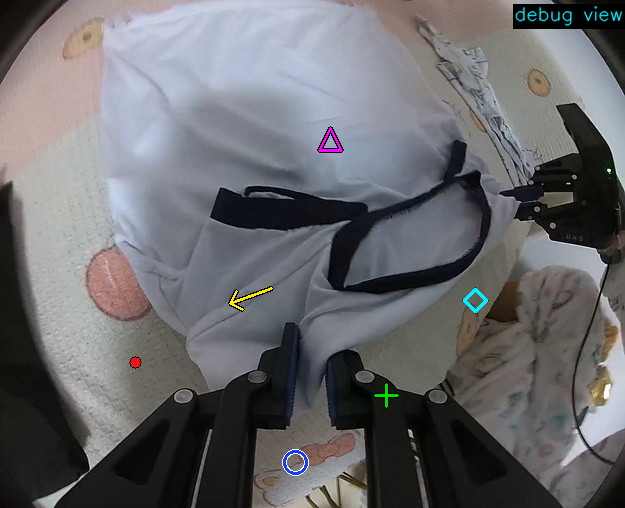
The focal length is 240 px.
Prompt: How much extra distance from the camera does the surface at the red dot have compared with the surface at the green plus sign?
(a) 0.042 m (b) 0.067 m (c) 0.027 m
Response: b

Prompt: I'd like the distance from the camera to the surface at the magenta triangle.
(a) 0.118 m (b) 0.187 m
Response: b

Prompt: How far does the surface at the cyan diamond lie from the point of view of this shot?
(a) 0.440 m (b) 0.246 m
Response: b

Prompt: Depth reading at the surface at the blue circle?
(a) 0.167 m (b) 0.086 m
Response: a

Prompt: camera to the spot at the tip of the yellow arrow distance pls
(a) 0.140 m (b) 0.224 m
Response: a

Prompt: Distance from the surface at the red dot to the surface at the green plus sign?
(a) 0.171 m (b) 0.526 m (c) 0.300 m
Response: a

